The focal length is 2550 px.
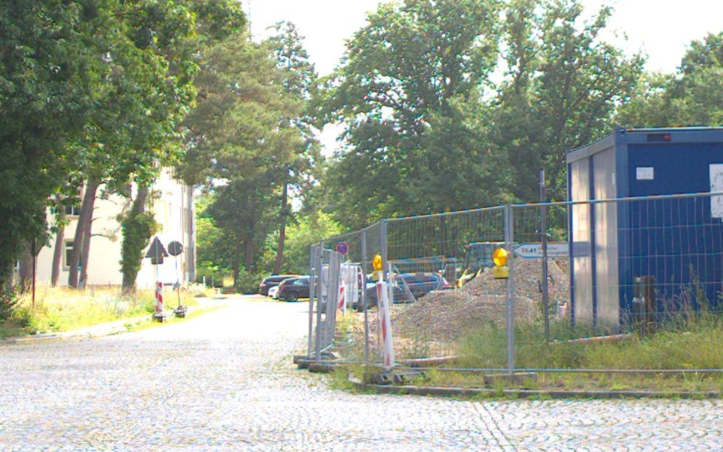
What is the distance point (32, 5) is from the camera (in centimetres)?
6142

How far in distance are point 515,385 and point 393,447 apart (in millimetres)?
7376

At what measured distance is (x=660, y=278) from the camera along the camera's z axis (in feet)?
103

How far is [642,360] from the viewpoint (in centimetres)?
2898

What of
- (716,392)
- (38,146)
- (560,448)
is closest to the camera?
(560,448)

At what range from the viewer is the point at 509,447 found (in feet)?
68.2

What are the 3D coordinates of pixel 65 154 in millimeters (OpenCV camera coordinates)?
(-7524, -1816, 64804)

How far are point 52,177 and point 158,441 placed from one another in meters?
44.4

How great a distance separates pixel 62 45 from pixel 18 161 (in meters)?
3.33

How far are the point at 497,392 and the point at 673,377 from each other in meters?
2.00

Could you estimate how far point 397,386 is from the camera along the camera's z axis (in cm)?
3076

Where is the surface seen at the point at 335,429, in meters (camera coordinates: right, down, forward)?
(-0.24, 1.84, 23.15)

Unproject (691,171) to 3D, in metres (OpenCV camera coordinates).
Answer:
(4.13, -0.67, 32.09)

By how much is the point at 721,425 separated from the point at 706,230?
9.81 metres

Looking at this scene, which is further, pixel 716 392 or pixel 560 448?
pixel 716 392

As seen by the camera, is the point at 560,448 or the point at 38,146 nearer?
the point at 560,448

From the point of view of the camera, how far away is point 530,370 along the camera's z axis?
1116 inches

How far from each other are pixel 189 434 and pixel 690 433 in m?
4.40

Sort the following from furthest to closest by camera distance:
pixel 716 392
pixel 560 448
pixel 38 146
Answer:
pixel 38 146 → pixel 716 392 → pixel 560 448

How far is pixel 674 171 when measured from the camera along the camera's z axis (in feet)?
105

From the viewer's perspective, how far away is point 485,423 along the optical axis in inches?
934

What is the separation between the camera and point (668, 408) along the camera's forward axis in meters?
24.6
